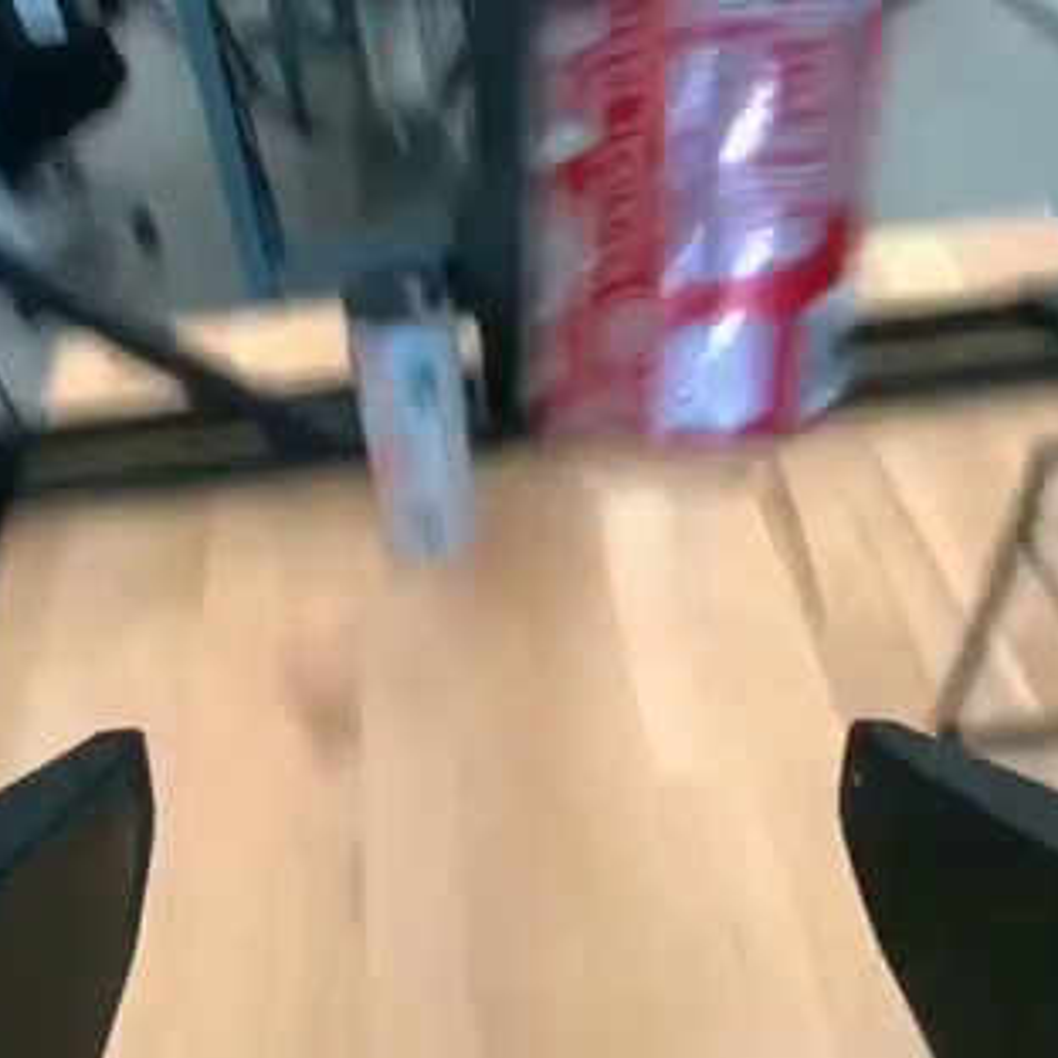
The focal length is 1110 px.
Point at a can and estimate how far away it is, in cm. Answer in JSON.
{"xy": [405, 323], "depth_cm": 53.8}
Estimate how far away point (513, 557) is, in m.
0.642
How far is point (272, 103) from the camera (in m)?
2.429
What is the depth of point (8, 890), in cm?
7.4
